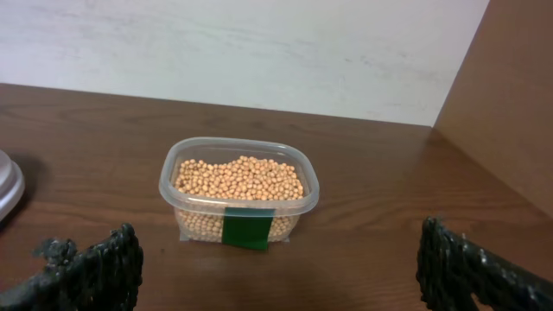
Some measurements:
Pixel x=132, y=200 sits 33.2 cm from the camera.
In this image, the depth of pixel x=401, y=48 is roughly 61.2 cm.
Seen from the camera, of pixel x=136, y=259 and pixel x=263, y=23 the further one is pixel x=263, y=23.
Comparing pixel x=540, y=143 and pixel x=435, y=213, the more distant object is pixel x=540, y=143.
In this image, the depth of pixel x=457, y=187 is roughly 47.1 cm.
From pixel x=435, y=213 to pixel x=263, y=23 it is 44.3 cm.
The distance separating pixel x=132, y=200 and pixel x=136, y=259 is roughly 26.9 cm.
